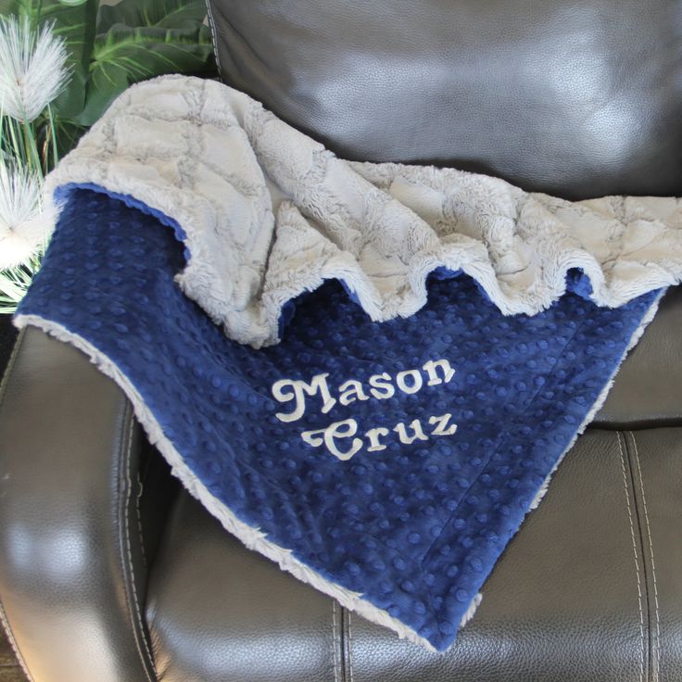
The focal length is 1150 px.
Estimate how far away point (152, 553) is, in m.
1.079
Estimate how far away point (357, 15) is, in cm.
135.9
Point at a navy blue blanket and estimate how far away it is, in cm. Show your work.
Pixel: (341, 412)
Edge pixels: (21, 306), (545, 477)
Size in the image = sqrt((545 - 21)^2 + (477 - 306)^2) = 551 px
Physical size ≈ 54.6 cm
Distance = focal length * physical size / size in the image = 1150 * 54.6 / 551 = 114.0 cm
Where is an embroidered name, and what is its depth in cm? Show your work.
Pixel: (364, 393)
Edge pixels: (275, 415), (451, 415)
Size in the image = 451 - 275 = 176 px
Physical size ≈ 18.5 cm
Distance = focal length * physical size / size in the image = 1150 * 18.5 / 176 = 120.9 cm
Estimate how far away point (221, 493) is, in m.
1.057
